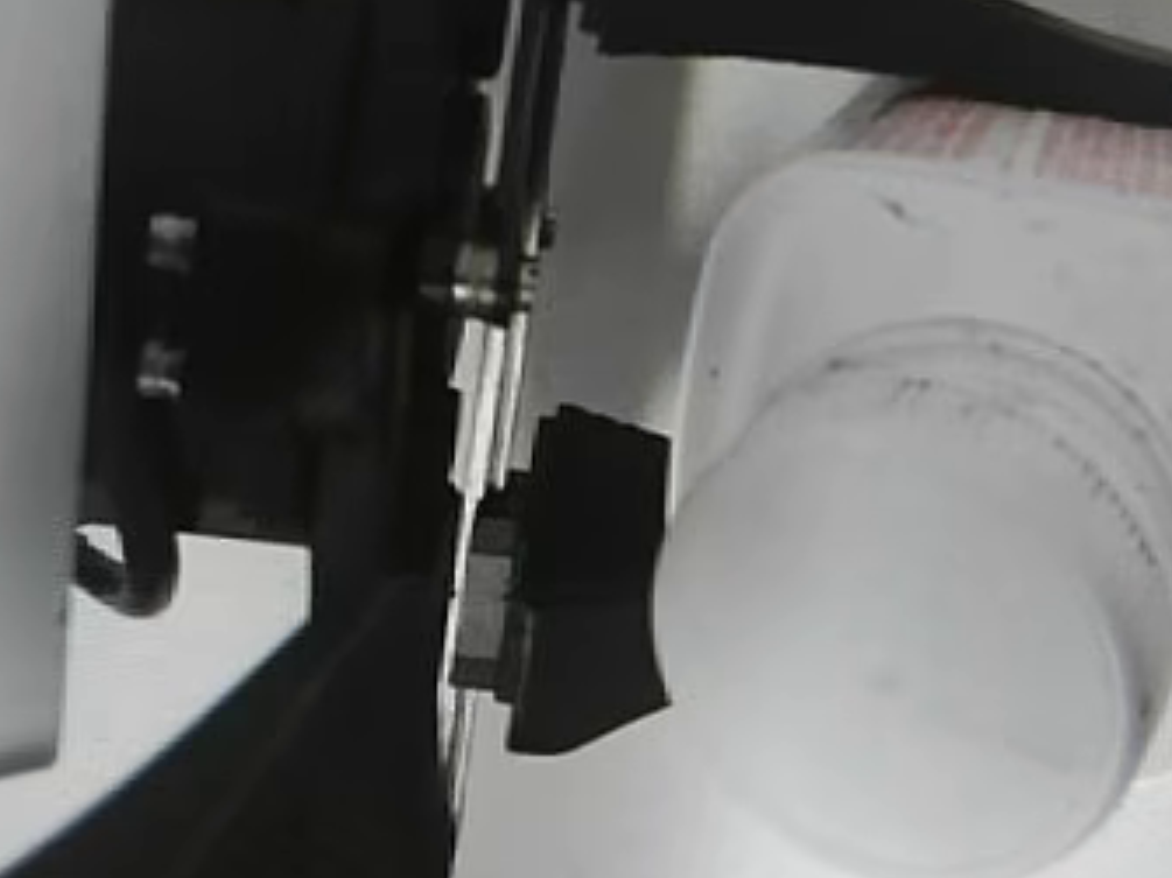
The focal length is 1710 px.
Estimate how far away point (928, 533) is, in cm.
12.3
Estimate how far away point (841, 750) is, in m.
0.13
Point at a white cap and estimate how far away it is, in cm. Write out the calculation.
Location: (925, 578)
Opposite edges: (823, 851), (1027, 341)
Size in pixels = √((1027 − 823)² + (851 − 341)²) = 549 px
Physical size ≈ 4.2 cm
Distance from the camera = focal length × physical size ÷ size in pixels = 1710 × 4.2 ÷ 549 = 13.1 cm
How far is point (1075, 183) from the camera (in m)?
0.15
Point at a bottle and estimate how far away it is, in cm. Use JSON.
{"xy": [1002, 365], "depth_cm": 13.1}
